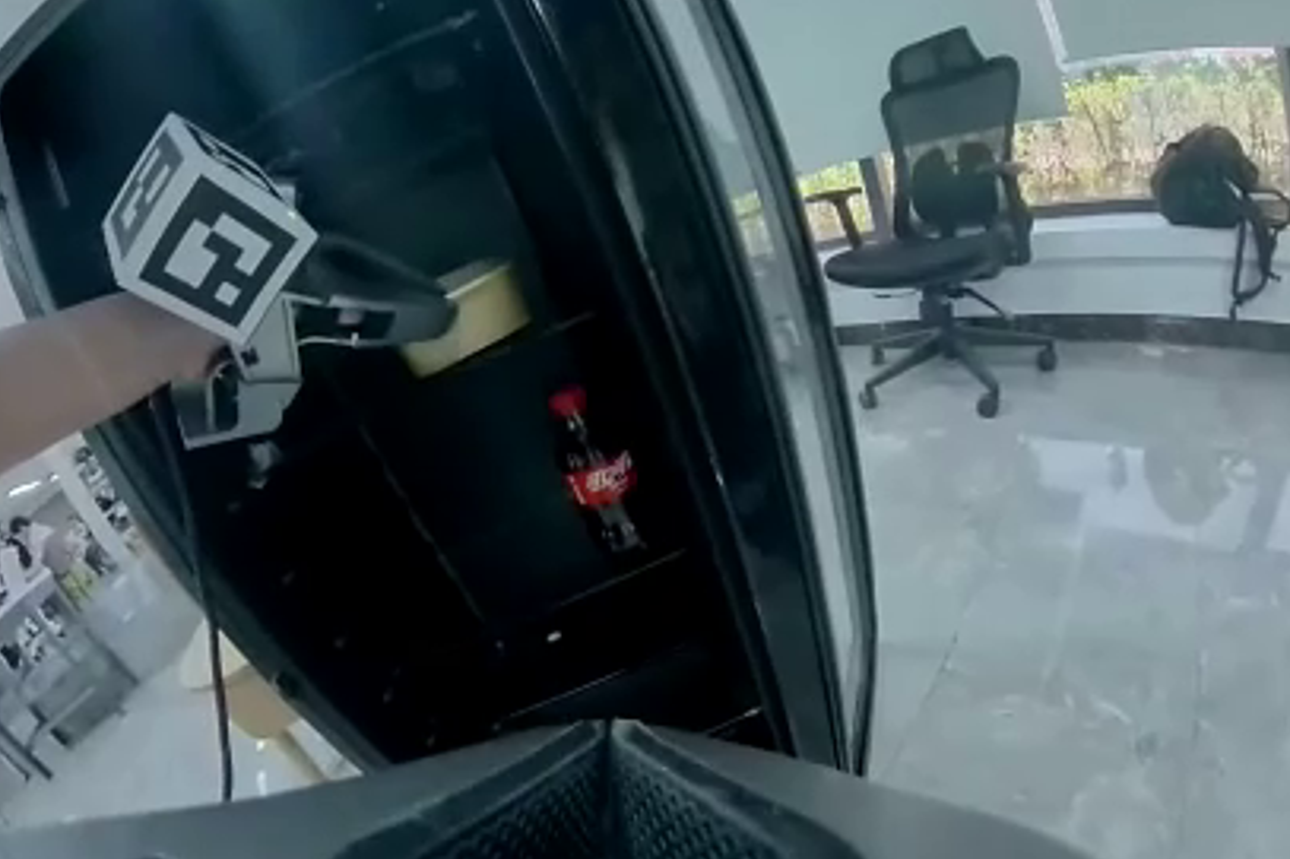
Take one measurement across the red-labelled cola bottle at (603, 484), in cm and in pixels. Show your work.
Real span: about 15.1 cm
Endpoints: (567, 387), (629, 553)
Span in pixels = sqrt((629 - 567)^2 + (553 - 387)^2) = 177 px
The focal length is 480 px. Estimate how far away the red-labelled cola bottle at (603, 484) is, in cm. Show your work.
Distance from the camera = focal length * real span / span in pixels = 480 * 15.1 / 177 = 40.9 cm
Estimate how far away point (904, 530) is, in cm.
92.9
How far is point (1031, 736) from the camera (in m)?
0.502
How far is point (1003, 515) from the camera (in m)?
0.837
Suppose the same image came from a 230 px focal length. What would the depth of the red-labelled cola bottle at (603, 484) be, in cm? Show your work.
Distance from the camera = focal length * real span / span in pixels = 230 * 15.1 / 177 = 19.6 cm
